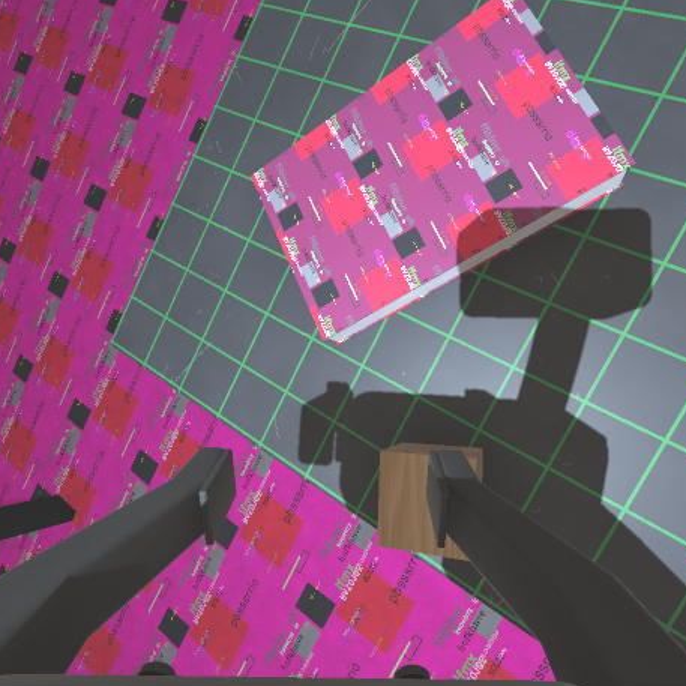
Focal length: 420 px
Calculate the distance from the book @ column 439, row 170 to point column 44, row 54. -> 206.4 cm
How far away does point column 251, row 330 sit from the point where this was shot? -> 34.0 cm
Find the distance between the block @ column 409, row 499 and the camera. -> 22.4 cm
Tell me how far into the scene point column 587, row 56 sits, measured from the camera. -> 27.1 cm
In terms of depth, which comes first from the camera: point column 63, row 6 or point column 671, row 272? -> point column 671, row 272
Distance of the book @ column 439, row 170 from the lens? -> 27.1 cm
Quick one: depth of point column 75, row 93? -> 158.8 cm
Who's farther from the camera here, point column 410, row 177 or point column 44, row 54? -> point column 44, row 54
